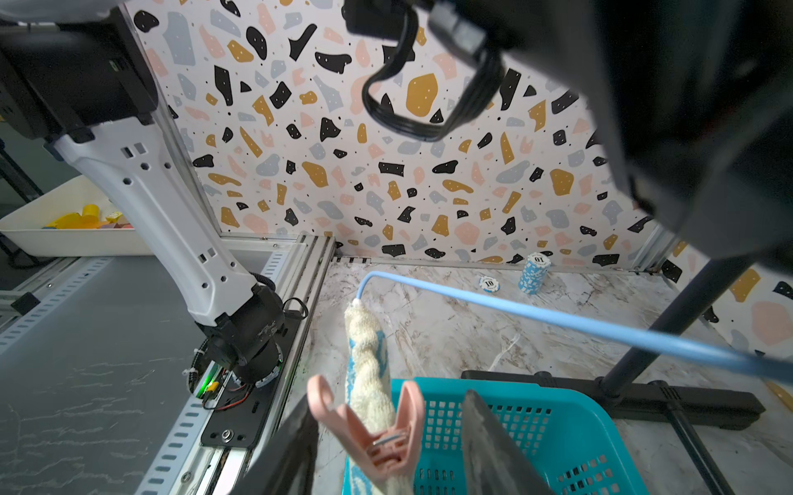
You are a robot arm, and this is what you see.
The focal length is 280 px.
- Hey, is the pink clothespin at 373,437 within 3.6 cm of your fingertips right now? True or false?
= True.
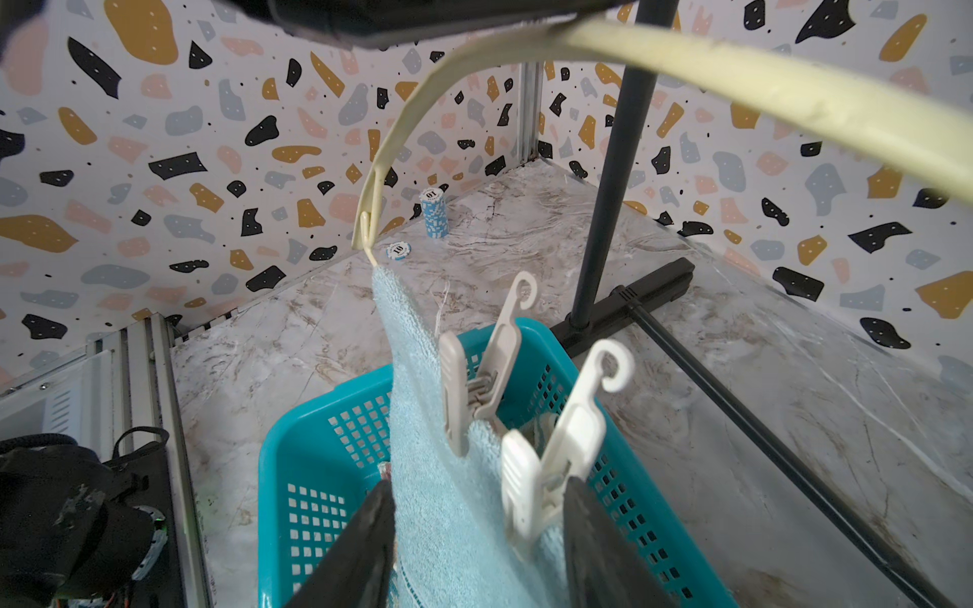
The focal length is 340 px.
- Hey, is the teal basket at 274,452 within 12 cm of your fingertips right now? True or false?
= False.
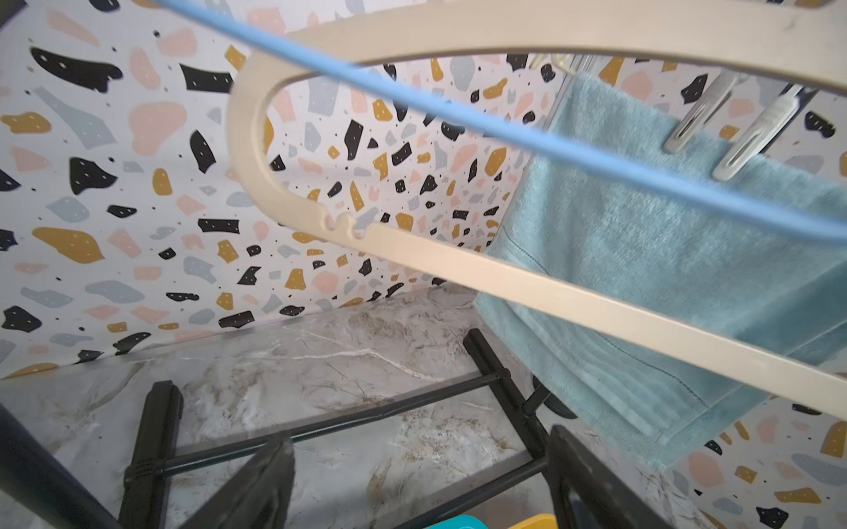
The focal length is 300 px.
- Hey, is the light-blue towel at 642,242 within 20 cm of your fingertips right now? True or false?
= False.
